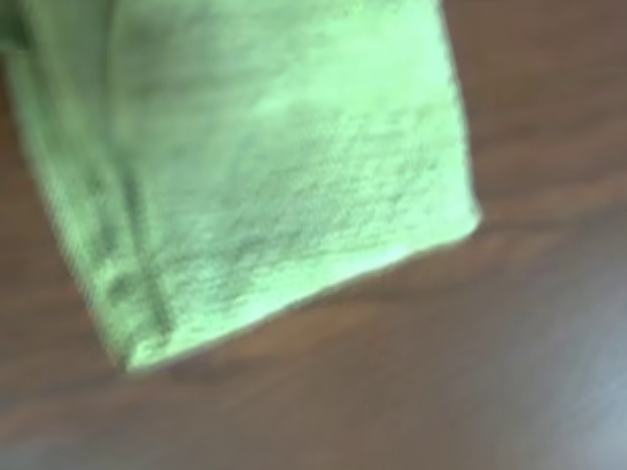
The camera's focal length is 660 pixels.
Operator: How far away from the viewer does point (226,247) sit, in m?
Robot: approx. 0.203 meters
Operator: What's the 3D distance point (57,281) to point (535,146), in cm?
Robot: approx. 22.3 centimeters
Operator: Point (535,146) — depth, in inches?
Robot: approx. 12.5 inches
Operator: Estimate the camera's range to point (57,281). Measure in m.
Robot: approx. 0.206 meters
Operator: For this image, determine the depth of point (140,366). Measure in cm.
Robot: approx. 21.6 centimeters
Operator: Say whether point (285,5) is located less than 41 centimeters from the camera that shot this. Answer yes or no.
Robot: yes
